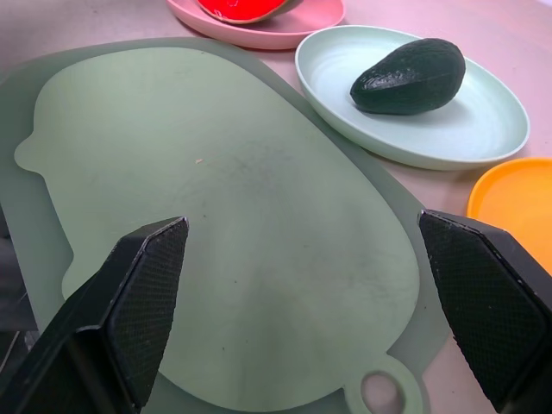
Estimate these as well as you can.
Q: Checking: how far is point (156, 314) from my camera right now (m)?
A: 0.075m
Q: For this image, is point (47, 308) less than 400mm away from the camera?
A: yes
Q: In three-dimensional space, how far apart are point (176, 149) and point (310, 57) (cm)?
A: 15.8cm
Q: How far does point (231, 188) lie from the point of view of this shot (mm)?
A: 204mm
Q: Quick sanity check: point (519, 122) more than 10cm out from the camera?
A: yes
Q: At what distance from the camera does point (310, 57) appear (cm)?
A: 30.0cm
